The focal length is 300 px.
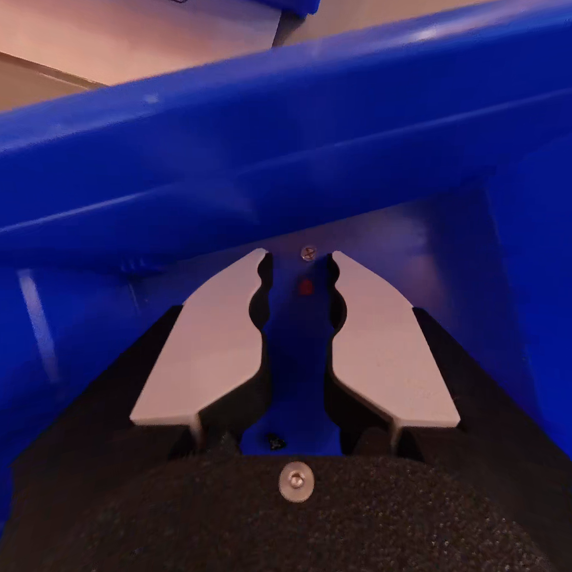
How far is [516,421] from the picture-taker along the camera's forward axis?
6.1cm

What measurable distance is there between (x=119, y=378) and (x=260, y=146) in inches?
2.45

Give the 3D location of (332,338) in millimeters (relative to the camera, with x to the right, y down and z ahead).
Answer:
(13, 14, 82)

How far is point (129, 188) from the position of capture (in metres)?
0.068

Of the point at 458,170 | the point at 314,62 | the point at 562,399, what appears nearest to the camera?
the point at 314,62

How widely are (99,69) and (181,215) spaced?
114 mm

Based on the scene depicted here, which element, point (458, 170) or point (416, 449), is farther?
point (458, 170)

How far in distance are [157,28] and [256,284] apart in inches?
5.49

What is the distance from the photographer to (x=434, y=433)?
0.060 meters

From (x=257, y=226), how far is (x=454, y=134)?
74 millimetres

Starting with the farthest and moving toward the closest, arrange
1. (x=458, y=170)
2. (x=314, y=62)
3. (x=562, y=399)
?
(x=562, y=399) > (x=458, y=170) > (x=314, y=62)

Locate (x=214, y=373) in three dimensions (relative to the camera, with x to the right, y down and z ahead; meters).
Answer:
(-0.017, 0.021, 0.073)

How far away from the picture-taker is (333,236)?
148mm

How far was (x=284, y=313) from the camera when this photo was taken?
14.9 centimetres

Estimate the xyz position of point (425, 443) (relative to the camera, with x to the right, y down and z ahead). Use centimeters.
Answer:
(2.8, 3.1, 5.8)

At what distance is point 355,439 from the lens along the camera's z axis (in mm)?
74

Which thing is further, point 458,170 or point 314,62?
point 458,170

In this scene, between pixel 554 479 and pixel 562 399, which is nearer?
pixel 554 479

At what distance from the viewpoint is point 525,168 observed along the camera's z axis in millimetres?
122

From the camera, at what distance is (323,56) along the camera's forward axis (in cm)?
4.6

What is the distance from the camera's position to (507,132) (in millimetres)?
87

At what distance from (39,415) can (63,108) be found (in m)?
0.087

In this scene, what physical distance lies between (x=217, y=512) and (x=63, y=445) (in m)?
0.035
